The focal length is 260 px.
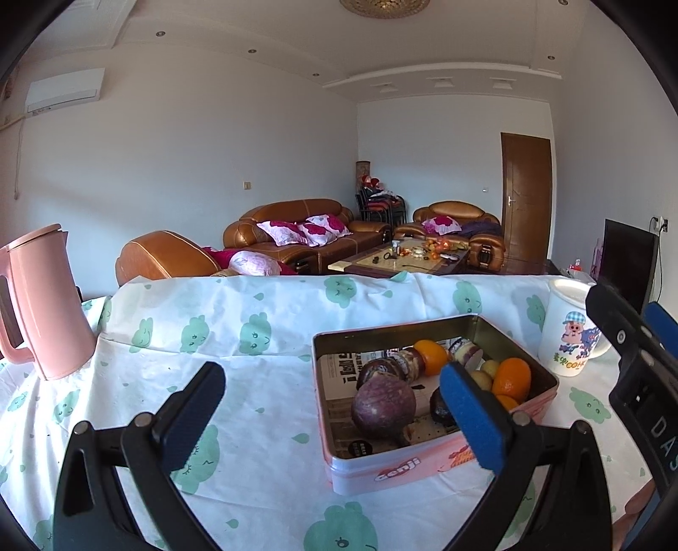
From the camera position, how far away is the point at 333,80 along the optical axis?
309.8cm

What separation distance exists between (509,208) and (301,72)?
3841 mm

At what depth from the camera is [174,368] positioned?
0.876 ft

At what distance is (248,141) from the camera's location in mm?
2554

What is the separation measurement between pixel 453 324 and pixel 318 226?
2.73 m

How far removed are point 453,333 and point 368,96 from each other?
490.5cm

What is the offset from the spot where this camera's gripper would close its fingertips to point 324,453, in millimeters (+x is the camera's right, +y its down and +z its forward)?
(-4, 62, 2)

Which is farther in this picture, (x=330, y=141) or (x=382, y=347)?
(x=330, y=141)

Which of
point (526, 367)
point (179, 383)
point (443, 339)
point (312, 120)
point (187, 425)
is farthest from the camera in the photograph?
point (312, 120)

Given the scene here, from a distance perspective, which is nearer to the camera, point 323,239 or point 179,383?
point 179,383

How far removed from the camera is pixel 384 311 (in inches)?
12.57

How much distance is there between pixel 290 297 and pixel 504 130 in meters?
4.62

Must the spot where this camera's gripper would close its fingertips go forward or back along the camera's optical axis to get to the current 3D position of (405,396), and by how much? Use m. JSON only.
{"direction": "forward", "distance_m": 0.039}

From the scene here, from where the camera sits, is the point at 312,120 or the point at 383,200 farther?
the point at 383,200

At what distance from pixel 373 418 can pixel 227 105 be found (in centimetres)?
319.0

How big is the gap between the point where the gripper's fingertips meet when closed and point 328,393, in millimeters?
123

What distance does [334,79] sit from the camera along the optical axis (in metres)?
3.08

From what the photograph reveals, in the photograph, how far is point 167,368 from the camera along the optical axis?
0.27 m

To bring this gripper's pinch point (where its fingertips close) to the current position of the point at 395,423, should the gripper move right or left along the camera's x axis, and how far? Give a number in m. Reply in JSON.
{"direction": "right", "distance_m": 0.046}

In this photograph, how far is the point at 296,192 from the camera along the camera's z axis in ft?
10.92

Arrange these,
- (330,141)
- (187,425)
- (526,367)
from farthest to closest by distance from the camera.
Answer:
1. (330,141)
2. (526,367)
3. (187,425)

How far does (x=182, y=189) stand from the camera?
207.4 centimetres

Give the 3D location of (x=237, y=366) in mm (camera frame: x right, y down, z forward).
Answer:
(-108, 89, 277)

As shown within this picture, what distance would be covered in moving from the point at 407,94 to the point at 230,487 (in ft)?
16.60

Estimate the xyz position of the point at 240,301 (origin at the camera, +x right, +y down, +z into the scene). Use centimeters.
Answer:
(-12.5, 1.7, 34.2)

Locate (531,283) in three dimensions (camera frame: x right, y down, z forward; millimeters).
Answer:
(322, -11, 328)

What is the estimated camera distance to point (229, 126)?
7.535ft
